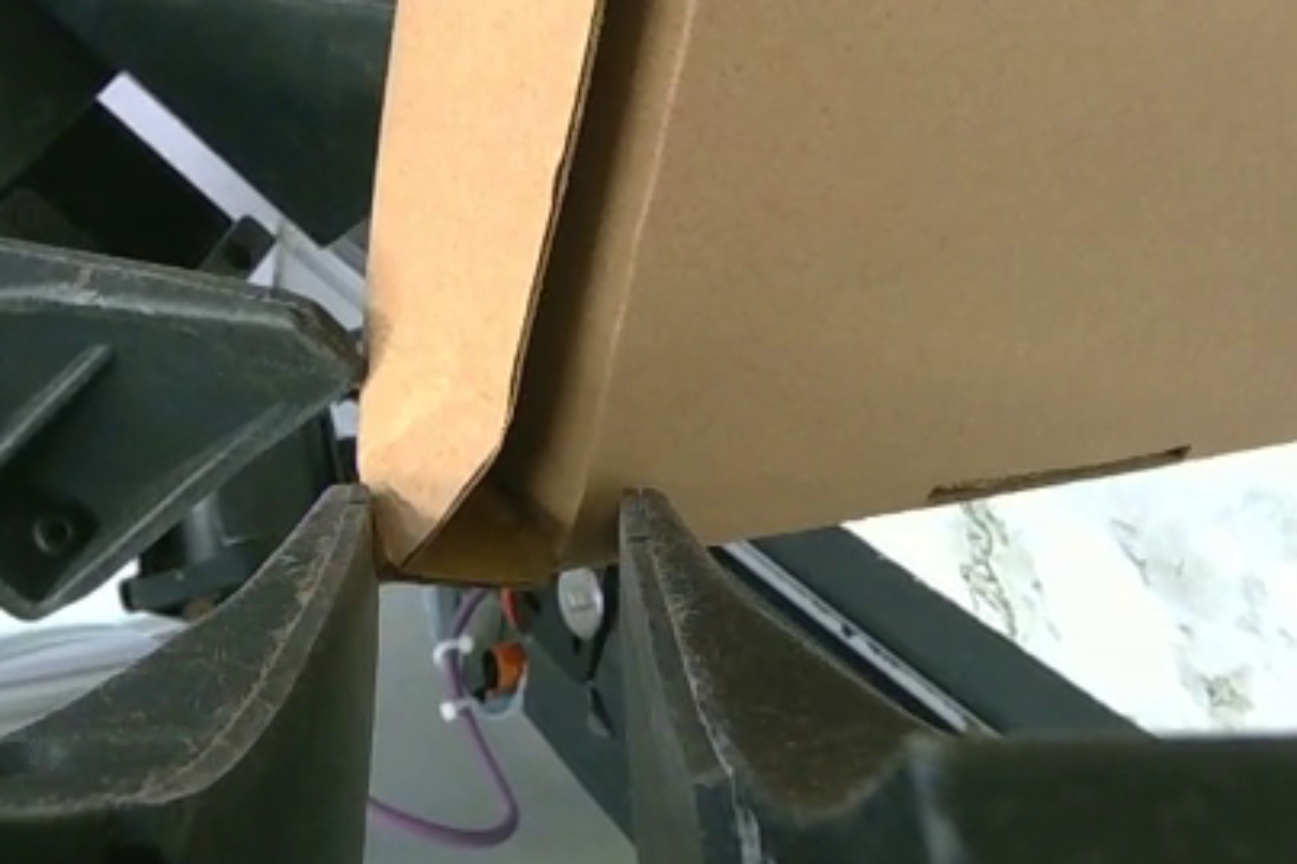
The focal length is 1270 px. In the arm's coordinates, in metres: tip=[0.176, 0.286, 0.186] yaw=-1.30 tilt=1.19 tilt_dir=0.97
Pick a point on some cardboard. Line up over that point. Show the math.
Cardboard: at (990, 24)
Going straight down, the gripper lands at: (550, 514)
Gap right in the picture ≈ 0.028 m
Gap up in the picture ≈ 0.057 m
Picture right, in the arm's axes = (cos(yaw), sin(yaw)) = (cos(-1.30), sin(-1.30)) = (0.267, -0.964)
Picture up, in the arm's axes = (-sin(yaw), cos(yaw)) = (0.964, 0.267)
Move = gap right × picture right + gap up × picture up = 0.028 × (0.267, -0.964) + 0.057 × (0.964, 0.267) = (0.062, -0.012) m
New position = tip + move = (0.176, 0.286) + (0.062, -0.012) = (0.238, 0.274) m
Length of the move = √(0.062² + (-0.012)²) = 0.063 m
Lined up before the move (within 0.02 m)? 0.063 ≥ 0.02, so no
